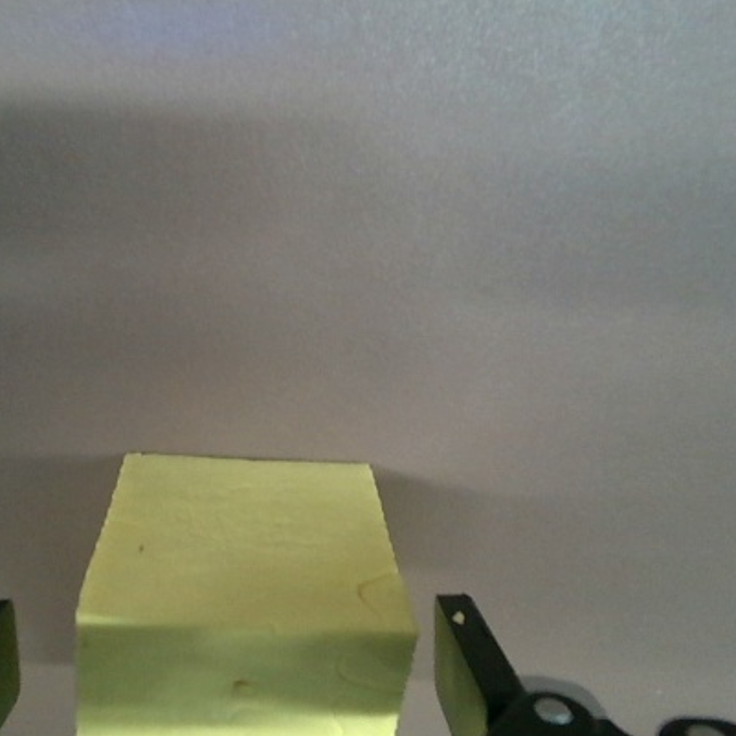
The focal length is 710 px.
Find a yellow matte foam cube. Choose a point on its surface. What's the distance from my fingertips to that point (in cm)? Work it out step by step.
Where the fingertips would meet: at (227, 606), depth ≈ 16.4 cm
Yellow matte foam cube: at (246, 630), depth ≈ 12.8 cm
Forward = object depth - fingertip depth = 12.8 - 16.4 = -3.6 cm
Right of the fingertips ≈ 0.6 cm
Down from the fingertips ≈ -0.9 cm
Total distance = √(forward² + right² + down²) = √((-3.6)² + 0.6² + (-0.9)²) = 3.8 cm
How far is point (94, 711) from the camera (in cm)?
13.3
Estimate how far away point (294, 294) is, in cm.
16.3
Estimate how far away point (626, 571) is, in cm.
19.3
